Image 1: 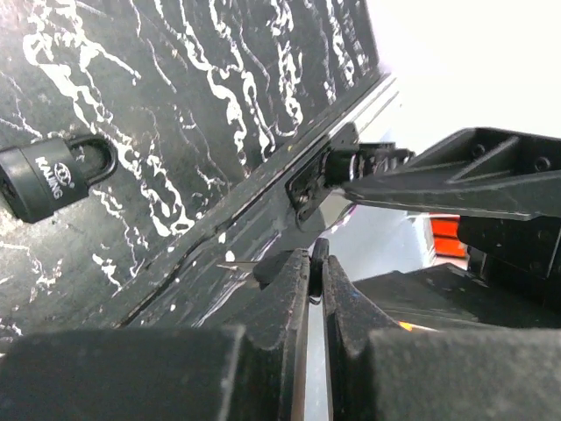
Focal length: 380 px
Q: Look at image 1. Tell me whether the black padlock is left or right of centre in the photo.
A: Left.
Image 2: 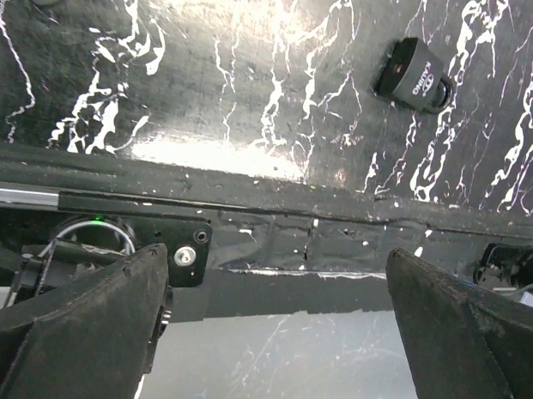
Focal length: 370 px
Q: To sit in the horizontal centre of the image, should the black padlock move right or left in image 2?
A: Left.
